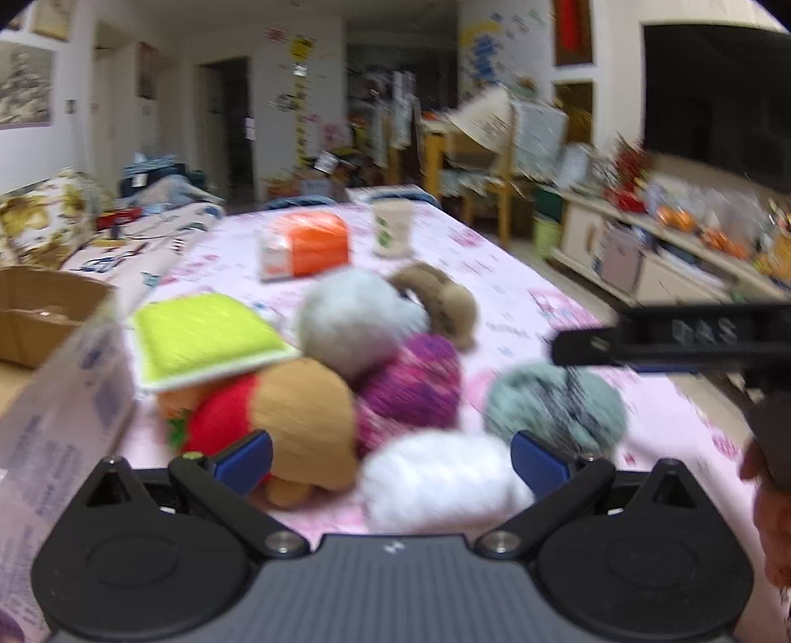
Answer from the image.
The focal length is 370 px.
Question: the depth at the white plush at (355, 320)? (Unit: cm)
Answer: 19.1

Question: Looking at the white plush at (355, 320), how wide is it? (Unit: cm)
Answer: 6.3

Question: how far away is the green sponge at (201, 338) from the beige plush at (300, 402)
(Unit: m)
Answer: 0.061

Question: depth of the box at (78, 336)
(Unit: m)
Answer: 0.143

